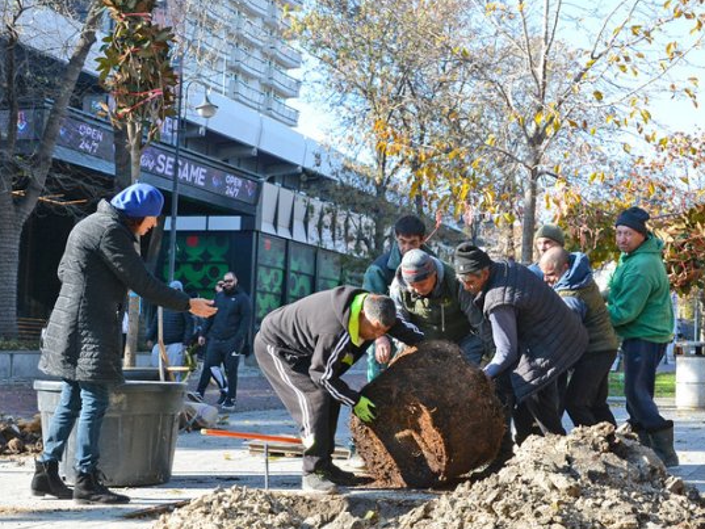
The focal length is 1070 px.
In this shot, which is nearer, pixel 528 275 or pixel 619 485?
pixel 619 485

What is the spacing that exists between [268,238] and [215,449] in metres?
27.1

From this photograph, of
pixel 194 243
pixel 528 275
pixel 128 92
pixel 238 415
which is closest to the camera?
pixel 528 275

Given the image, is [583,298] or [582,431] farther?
[583,298]

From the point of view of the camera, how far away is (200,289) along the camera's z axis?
36.4 metres

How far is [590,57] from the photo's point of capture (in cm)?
1543

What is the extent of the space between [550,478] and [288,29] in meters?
23.9

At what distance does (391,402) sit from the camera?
688cm

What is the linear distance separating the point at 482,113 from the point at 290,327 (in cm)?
1230

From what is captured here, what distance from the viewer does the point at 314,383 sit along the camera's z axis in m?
6.77

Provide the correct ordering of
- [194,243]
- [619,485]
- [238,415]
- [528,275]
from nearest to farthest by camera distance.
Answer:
1. [619,485]
2. [528,275]
3. [238,415]
4. [194,243]

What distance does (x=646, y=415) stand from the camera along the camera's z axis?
819 centimetres

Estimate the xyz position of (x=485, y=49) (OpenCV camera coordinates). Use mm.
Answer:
(2057, -3339, 16606)

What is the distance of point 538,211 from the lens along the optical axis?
21.0 metres

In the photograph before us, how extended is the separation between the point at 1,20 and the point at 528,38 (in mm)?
10524

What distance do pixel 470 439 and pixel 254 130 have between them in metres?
37.7

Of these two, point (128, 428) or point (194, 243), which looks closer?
point (128, 428)

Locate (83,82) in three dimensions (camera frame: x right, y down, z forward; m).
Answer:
(-7.32, -4.97, 29.21)

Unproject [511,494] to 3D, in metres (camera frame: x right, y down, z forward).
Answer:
(0.80, 1.15, 5.37)

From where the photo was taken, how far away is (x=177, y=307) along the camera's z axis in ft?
22.0

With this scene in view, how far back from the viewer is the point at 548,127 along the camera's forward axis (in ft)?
52.8

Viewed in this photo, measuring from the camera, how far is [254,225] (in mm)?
35527

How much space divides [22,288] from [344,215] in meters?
11.2
